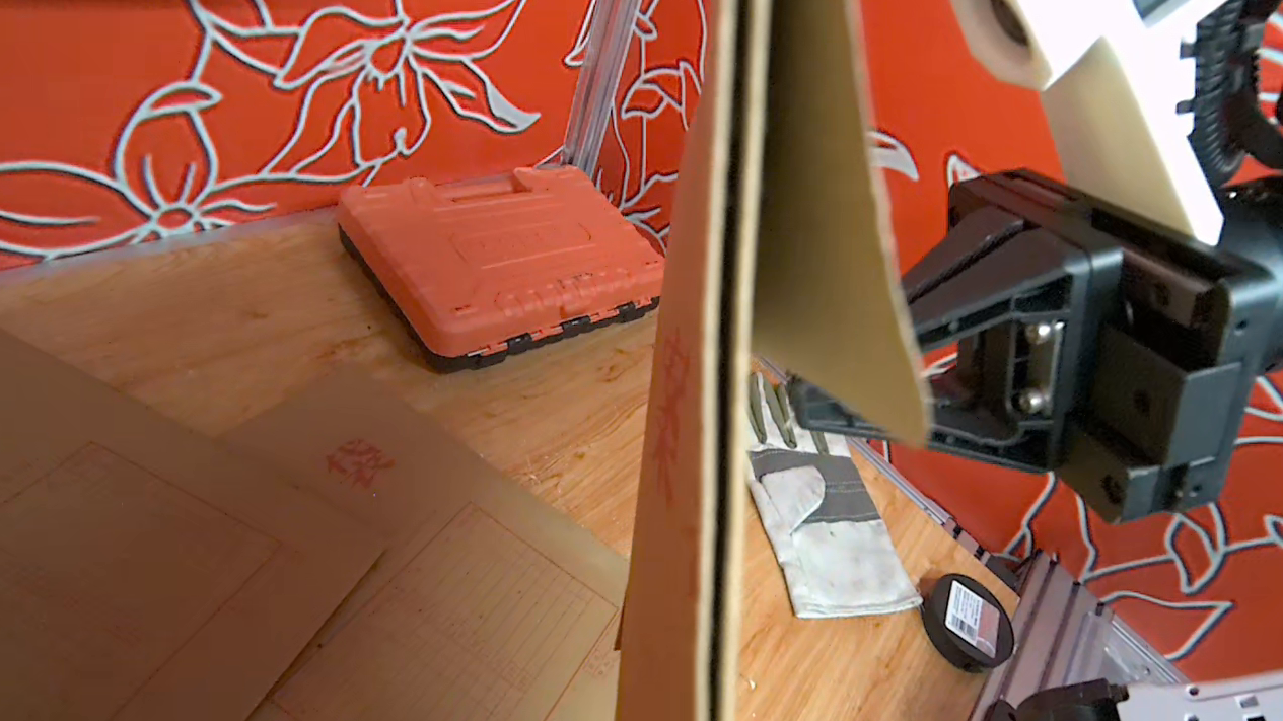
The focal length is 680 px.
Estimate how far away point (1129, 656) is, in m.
0.684
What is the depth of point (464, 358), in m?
0.572
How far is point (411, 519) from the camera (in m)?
0.484
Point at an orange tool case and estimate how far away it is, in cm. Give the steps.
Location: (510, 261)
Opposite edges: (377, 283), (648, 239)
Size in pixels = sqrt((648 - 377)^2 + (283 - 239)^2) = 275 px
True size: about 27.4 cm
Distance from the camera = focal length * true size / size in pixels = 680 * 27.4 / 275 = 67.8 cm
